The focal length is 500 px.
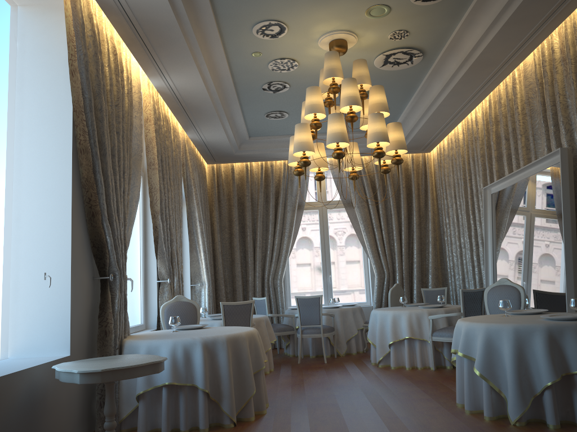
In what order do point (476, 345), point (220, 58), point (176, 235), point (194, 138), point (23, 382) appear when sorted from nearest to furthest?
1. point (23, 382)
2. point (476, 345)
3. point (220, 58)
4. point (176, 235)
5. point (194, 138)

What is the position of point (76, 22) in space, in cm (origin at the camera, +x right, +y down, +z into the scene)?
(-197, -180, 465)

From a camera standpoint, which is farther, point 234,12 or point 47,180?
point 234,12

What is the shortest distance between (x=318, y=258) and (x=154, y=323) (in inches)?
430

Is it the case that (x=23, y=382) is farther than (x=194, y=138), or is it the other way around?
(x=194, y=138)

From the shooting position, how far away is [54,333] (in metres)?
4.34

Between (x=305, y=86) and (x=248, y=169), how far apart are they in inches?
145

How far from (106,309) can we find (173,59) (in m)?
3.08

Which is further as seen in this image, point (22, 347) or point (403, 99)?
point (403, 99)

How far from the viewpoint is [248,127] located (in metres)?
9.52

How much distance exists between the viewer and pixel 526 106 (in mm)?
6994

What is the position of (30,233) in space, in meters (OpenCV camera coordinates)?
(-2.31, 0.16, 4.47)

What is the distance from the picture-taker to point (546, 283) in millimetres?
5887

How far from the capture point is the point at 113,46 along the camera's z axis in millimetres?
5527

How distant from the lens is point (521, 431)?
4022mm

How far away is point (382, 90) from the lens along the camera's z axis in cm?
594

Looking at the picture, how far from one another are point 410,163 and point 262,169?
10.8 feet

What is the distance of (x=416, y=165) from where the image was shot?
1113cm

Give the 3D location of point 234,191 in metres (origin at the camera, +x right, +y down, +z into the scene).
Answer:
(-1.20, -0.54, 10.98)

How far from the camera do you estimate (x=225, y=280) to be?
1092 centimetres

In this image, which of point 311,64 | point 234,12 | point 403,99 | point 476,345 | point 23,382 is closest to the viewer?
point 23,382

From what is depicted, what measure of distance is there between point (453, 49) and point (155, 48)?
151 inches

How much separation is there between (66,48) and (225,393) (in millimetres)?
3571
